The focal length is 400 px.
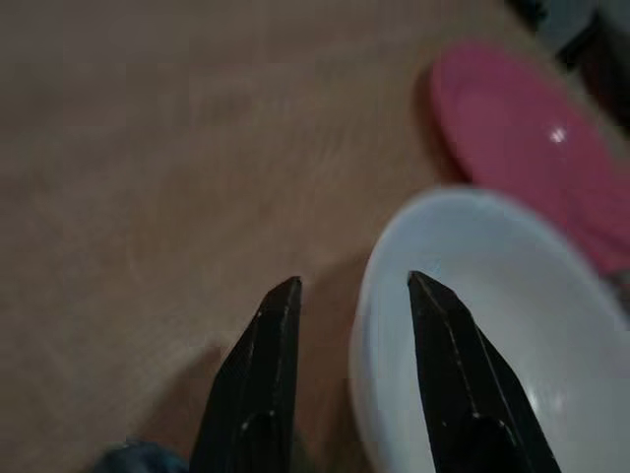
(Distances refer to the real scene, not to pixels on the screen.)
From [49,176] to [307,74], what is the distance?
175 millimetres

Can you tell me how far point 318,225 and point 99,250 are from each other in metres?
0.105

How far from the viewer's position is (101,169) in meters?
0.176

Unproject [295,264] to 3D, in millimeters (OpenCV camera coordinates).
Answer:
(-13, 14, 197)

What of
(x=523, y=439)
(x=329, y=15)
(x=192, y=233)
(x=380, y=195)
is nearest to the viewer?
(x=523, y=439)

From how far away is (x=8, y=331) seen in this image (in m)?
0.134

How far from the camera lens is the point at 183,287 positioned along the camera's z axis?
16.7 cm

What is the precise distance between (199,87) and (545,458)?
0.746 ft

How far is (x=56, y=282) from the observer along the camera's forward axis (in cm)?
14.7

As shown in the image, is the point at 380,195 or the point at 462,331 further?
the point at 380,195

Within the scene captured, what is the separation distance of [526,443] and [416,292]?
44 millimetres

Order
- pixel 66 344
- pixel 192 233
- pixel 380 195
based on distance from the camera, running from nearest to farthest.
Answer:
pixel 66 344, pixel 192 233, pixel 380 195

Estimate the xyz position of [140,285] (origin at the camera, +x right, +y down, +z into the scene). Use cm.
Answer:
(-7.3, 1.9, 16.0)

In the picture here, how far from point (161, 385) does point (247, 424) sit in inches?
3.85

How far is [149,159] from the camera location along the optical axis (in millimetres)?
189

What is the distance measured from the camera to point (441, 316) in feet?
0.281

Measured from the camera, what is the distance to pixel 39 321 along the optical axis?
0.139 meters

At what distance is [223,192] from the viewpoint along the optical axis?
0.652ft

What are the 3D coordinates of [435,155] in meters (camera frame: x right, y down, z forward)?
(0.084, -0.060, 0.294)

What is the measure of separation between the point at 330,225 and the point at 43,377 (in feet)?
0.463

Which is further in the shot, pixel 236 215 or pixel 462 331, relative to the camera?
pixel 236 215

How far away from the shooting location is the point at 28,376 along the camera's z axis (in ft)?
0.429

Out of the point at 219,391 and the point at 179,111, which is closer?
the point at 219,391
